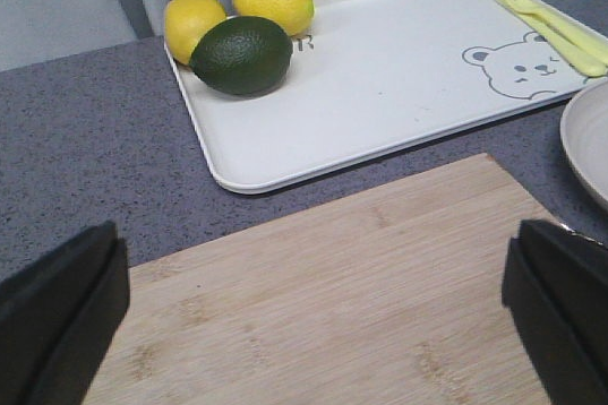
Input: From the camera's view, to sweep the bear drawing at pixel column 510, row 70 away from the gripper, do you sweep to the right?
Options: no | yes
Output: yes
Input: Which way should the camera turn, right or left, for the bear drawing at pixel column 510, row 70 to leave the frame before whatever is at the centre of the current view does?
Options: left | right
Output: left
